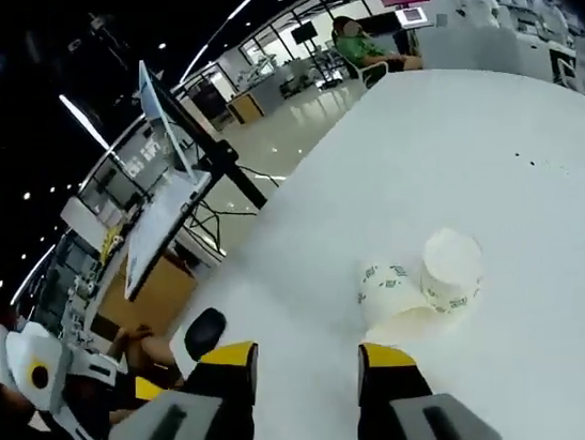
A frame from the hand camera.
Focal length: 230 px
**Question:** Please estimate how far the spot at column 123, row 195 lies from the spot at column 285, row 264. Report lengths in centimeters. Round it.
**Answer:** My estimate is 573 centimeters.

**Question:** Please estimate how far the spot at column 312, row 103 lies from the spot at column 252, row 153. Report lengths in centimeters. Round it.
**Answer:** My estimate is 145 centimeters.

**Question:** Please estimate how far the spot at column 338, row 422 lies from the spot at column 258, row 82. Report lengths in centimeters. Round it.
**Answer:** My estimate is 520 centimeters.

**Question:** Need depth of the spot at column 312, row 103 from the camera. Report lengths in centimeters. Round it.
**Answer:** The camera is 359 centimeters from the spot at column 312, row 103.

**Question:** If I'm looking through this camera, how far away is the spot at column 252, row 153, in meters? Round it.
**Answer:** It's 3.27 meters away.

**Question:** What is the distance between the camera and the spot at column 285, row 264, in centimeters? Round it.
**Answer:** Roughly 36 centimeters from the viewpoint.

